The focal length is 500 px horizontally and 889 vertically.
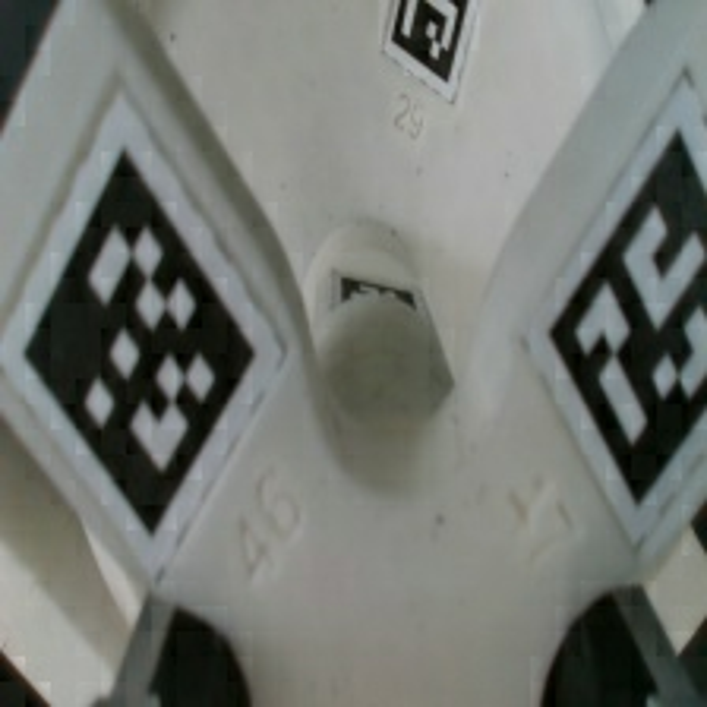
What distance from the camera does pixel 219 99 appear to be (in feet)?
0.509

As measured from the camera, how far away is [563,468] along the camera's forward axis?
0.057 metres

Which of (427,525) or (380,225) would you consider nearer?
(427,525)

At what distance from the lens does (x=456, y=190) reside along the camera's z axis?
164mm

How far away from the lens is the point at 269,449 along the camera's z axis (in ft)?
0.183

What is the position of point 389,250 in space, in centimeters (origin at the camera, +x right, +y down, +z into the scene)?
(1.0, -1.7, 15.5)

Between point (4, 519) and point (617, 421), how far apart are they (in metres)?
0.177

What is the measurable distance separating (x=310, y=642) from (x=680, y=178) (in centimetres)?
5.0

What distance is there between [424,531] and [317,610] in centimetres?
1.4

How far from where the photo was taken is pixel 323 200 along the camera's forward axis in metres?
0.162

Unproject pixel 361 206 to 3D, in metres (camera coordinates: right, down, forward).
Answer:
(0.001, -0.026, 0.163)

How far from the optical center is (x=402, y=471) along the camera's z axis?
6.1cm

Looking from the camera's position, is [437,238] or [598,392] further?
[437,238]

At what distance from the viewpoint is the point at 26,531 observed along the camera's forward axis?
16.3 centimetres

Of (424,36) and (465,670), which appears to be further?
(424,36)

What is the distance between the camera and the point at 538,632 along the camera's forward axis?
62 millimetres

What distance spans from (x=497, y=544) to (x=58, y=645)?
0.514 ft

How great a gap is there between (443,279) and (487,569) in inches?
4.48

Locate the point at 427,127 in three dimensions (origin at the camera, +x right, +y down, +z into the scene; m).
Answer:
(0.022, -0.040, 0.160)

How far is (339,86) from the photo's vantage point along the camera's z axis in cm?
15.6

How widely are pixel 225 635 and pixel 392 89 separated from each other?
0.392 feet
